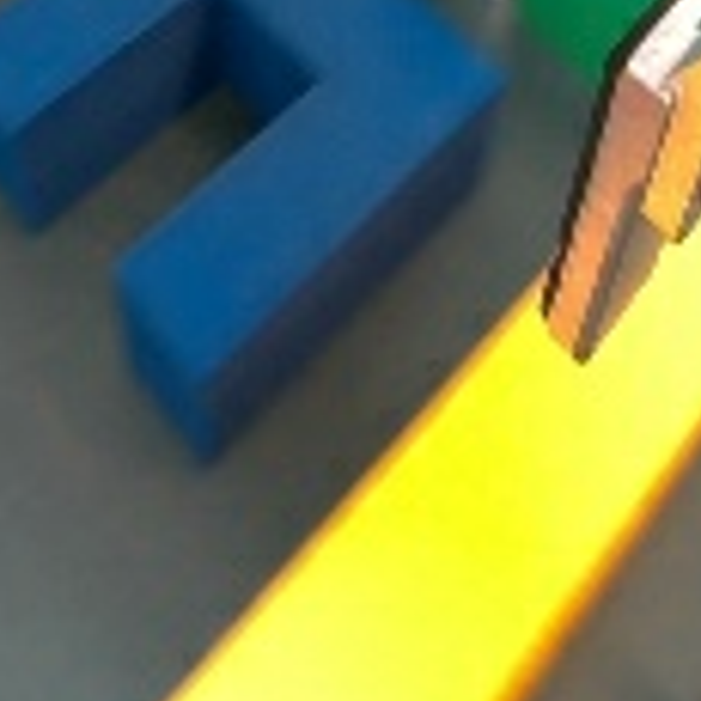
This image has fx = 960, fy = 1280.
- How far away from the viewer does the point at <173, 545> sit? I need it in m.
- 0.212 metres, roughly.
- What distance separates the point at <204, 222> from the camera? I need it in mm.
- The point at <204, 222> sits about 212 millimetres away.
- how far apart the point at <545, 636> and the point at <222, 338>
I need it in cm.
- The distance is about 7.8 centimetres.
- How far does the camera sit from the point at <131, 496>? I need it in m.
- The depth is 0.216 metres.
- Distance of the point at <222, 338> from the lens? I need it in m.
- 0.200 metres or so.
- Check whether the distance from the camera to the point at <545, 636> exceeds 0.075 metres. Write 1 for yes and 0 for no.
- 1
